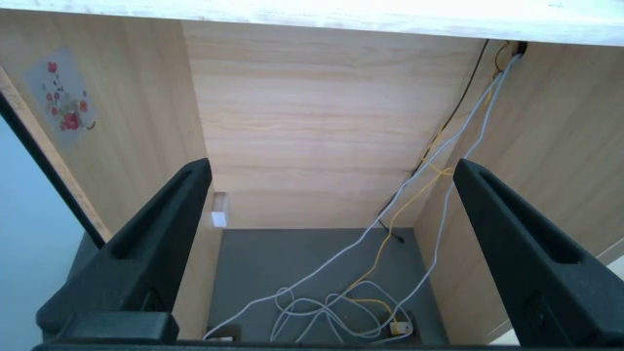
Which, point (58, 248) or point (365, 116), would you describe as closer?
point (365, 116)

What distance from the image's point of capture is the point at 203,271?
90.9 centimetres

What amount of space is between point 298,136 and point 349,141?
0.484ft

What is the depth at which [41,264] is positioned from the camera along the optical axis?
3.322ft

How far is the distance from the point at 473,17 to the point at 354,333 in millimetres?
984

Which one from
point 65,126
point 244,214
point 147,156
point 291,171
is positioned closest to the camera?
point 65,126

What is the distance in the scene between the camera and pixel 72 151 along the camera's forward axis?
12.60 inches

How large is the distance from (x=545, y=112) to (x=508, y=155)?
129 mm

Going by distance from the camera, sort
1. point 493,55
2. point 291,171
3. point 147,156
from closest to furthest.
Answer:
point 147,156
point 493,55
point 291,171

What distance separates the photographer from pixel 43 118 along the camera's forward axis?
0.281 metres

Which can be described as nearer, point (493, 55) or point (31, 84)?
point (31, 84)

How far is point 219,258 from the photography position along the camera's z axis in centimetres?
112.2

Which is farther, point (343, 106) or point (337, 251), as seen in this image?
point (337, 251)

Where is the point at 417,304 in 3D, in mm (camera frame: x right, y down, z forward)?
(351, 394, 1094)

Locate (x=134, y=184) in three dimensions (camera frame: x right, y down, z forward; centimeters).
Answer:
(-24.5, -0.1, 45.2)

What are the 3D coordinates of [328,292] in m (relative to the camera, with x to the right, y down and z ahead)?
(0.053, 0.351, 1.087)

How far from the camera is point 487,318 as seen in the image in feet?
2.818

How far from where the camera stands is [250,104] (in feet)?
2.715

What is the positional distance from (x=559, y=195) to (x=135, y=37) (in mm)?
794

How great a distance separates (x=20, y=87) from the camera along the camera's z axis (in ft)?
0.843

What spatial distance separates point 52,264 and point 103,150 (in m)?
0.897

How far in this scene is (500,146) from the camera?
31.58 inches

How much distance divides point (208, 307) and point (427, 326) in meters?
0.691
